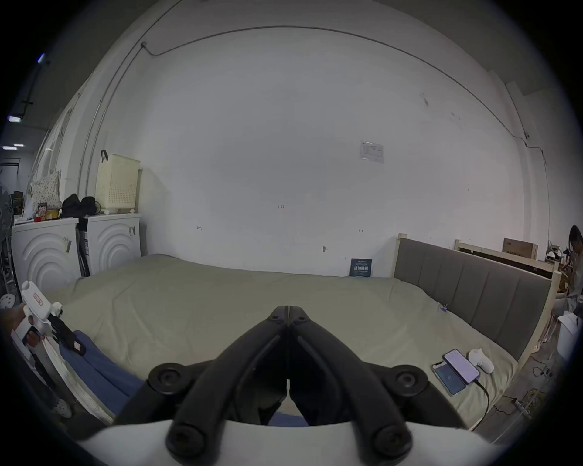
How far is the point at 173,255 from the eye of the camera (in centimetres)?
123.9

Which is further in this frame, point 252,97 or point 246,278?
point 252,97

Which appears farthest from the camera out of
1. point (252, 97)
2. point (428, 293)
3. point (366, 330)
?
point (252, 97)

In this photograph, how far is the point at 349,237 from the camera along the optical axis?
122.2cm

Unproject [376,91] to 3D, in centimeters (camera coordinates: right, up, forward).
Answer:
(76.3, 127.8, 108.3)

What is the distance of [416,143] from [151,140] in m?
2.453

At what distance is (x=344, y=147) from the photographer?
1154mm

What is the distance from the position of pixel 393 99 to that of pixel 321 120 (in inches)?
31.69

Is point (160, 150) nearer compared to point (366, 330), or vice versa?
point (366, 330)

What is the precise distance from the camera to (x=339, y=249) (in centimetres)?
122.9

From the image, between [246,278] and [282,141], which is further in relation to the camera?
[282,141]

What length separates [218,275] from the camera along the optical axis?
0.992 metres

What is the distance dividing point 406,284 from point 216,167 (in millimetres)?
1572

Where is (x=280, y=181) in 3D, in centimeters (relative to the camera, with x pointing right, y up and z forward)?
(-8.2, 36.9, 118.5)

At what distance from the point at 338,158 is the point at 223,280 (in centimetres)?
113.0

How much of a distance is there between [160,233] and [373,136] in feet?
6.449

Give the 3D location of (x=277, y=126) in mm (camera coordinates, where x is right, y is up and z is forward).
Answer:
(-103, 807, 1143)

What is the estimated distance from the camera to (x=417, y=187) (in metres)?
1.176

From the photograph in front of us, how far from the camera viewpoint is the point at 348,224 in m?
1.213

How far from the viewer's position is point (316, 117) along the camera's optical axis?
113.0 centimetres

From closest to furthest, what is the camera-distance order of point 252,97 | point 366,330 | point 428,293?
1. point 366,330
2. point 428,293
3. point 252,97

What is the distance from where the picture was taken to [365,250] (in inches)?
48.40

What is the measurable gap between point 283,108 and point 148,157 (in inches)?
52.04
